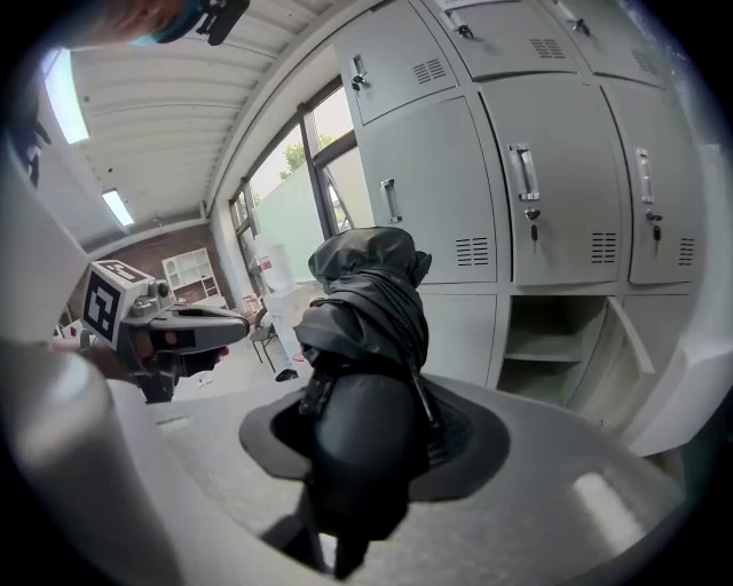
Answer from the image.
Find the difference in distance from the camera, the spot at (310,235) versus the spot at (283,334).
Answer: 15 inches
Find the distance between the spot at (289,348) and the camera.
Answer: 59 inches
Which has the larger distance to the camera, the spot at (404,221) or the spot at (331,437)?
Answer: the spot at (404,221)
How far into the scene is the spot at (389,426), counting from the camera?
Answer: 3 inches
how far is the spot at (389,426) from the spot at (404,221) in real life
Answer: 17 inches
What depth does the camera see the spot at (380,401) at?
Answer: 3 inches
